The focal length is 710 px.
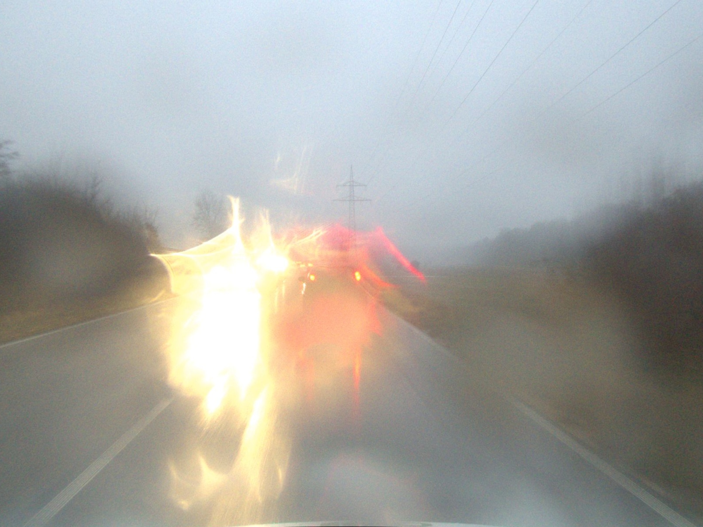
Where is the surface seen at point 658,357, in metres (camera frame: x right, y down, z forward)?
(4.69, 1.37, 10.92)

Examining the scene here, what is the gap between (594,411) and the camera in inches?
289

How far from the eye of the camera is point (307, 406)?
24.7 feet

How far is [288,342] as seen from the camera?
16877 mm

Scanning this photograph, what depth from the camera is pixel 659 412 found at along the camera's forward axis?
6.87 meters

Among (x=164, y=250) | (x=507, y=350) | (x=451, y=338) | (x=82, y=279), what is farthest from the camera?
(x=164, y=250)

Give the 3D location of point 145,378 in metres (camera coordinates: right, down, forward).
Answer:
(-2.66, 1.42, 9.11)

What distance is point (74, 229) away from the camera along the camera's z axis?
27834mm

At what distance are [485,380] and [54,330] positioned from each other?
9.74 m

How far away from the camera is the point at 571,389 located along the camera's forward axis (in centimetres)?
827

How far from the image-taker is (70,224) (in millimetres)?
29055

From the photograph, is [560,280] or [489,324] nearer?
[560,280]

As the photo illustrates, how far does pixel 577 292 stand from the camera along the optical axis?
47.3ft

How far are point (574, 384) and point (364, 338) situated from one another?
8962 millimetres

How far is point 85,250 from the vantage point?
30640 millimetres

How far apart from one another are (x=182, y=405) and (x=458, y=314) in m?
11.0

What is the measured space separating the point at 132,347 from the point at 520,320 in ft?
30.5

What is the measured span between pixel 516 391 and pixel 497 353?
3.49m

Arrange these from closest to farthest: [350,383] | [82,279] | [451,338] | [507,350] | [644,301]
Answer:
1. [644,301]
2. [507,350]
3. [451,338]
4. [350,383]
5. [82,279]

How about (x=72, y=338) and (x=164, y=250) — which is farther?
(x=164, y=250)

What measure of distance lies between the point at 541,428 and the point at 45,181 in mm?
28729

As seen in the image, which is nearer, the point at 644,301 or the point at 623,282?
the point at 644,301

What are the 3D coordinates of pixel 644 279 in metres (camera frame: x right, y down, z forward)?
(4.63, 0.24, 11.29)
